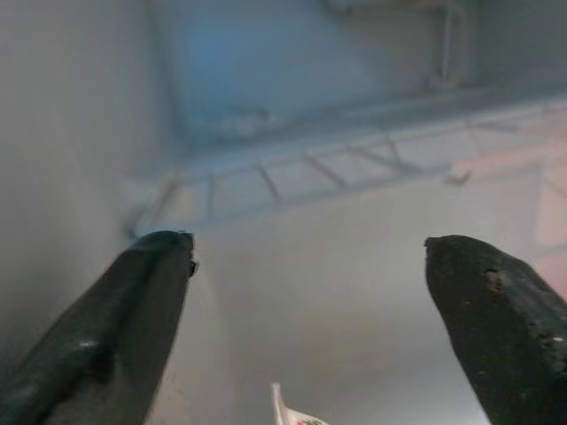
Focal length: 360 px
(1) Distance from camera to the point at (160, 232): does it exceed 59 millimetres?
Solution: Yes
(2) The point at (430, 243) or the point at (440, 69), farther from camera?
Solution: The point at (440, 69)
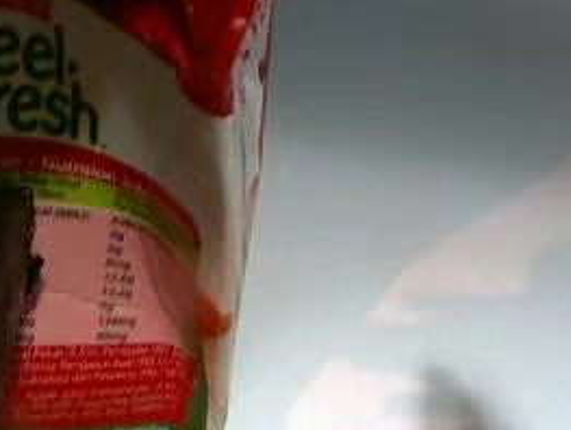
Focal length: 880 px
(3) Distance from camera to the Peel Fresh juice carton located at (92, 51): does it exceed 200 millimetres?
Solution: No
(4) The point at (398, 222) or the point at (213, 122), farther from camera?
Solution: The point at (398, 222)
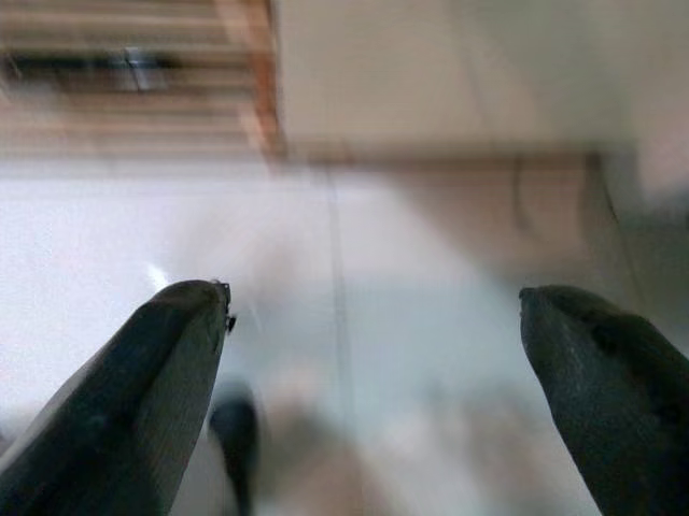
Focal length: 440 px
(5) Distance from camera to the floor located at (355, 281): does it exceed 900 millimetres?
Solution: No
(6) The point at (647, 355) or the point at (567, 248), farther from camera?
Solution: The point at (567, 248)
